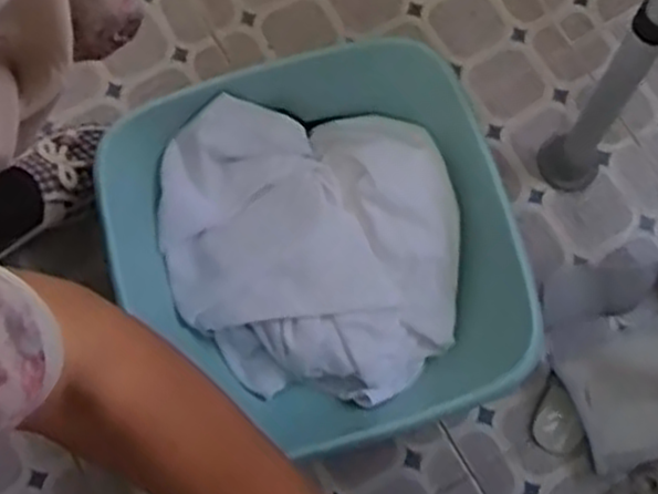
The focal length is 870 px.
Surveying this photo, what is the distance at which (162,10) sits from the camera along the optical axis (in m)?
0.874

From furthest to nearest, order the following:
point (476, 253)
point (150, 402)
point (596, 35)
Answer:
1. point (596, 35)
2. point (476, 253)
3. point (150, 402)

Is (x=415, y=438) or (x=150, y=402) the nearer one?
(x=150, y=402)

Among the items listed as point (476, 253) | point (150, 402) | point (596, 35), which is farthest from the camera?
point (596, 35)

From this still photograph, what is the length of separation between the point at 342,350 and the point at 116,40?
317mm

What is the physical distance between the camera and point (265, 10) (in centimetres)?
87.7

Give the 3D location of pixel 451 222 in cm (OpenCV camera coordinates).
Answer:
(10.8, -2.2, 76.3)

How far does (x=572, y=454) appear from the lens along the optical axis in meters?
0.782

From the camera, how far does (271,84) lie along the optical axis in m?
0.756

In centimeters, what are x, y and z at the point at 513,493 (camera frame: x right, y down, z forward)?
(16.6, 22.1, 77.9)

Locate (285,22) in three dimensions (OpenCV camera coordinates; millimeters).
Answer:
(-44, -227, 879)

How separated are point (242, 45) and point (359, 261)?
27.0 centimetres

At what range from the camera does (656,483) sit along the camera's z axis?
76.1 cm

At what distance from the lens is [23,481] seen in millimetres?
796

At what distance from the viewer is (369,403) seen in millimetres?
747

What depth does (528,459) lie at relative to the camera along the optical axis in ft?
2.568

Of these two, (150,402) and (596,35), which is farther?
(596,35)

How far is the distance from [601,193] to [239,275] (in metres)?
0.352

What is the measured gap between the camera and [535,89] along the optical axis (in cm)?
84.6

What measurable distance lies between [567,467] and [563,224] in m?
0.224

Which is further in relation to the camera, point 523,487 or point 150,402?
point 523,487

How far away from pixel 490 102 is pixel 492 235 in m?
0.172

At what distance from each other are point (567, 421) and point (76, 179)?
492mm
